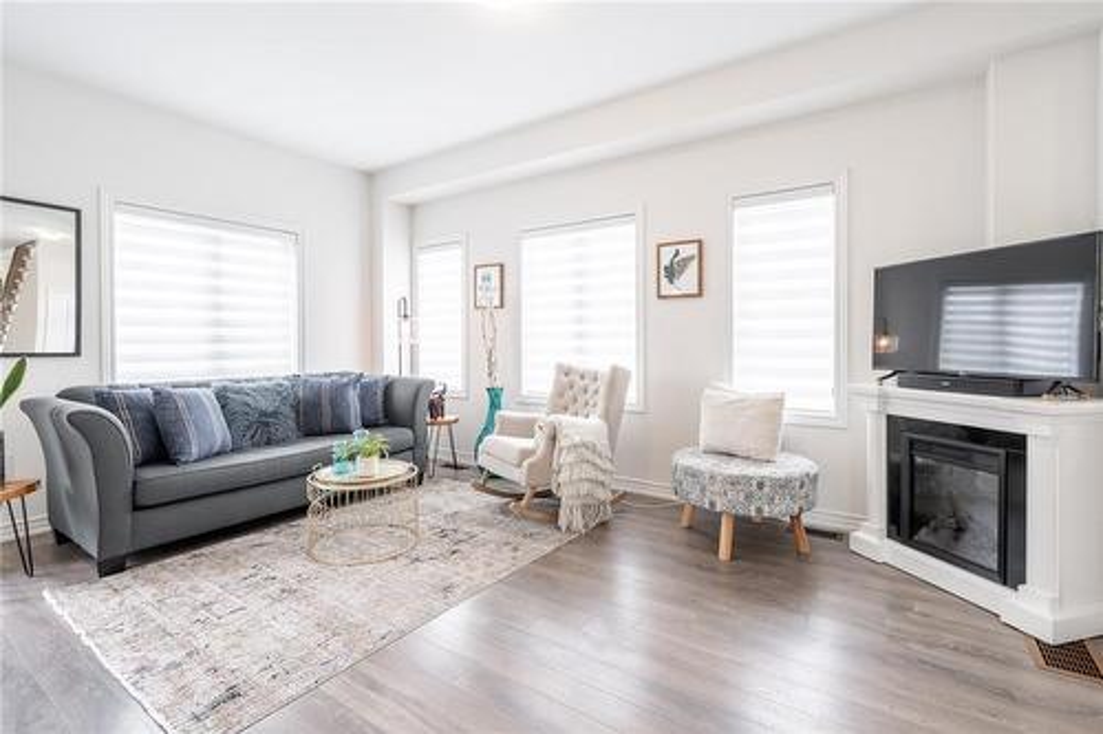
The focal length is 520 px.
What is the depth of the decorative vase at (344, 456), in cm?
289.1
